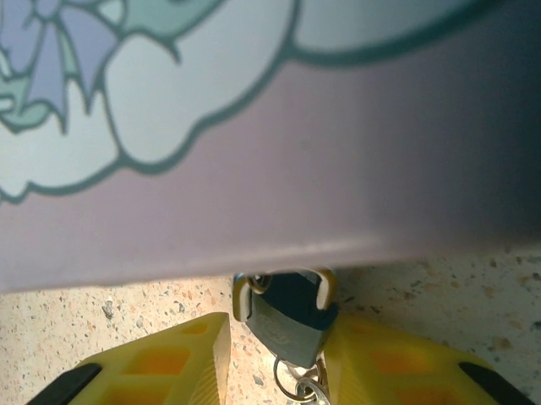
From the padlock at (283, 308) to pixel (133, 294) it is 9.2 centimetres.
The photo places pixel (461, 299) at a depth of 8.1 centimetres.
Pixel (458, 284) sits 8.1 centimetres from the camera.
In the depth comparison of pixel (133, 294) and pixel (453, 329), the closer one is pixel (453, 329).
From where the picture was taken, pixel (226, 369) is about 8.8 centimetres away.
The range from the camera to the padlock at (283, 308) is 7.6 centimetres.
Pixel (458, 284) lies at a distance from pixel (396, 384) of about 3.6 centimetres.
